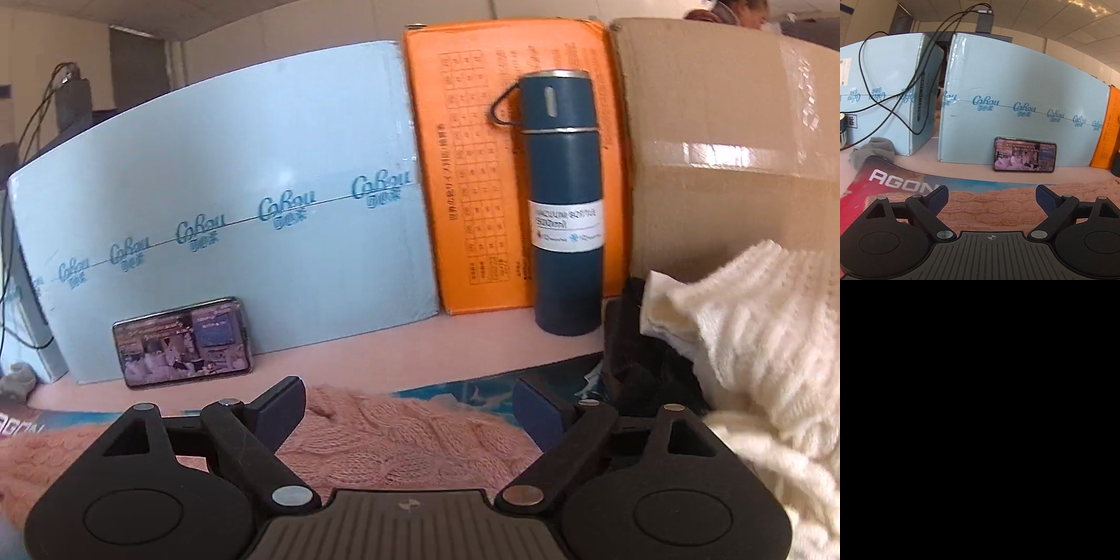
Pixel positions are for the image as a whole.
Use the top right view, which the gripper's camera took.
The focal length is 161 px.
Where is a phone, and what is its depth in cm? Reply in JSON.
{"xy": [1024, 154], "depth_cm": 36.6}
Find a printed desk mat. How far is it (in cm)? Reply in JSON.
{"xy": [891, 178], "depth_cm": 23.9}
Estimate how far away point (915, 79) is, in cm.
28.4
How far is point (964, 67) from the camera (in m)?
0.283
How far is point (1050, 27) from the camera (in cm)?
266.4
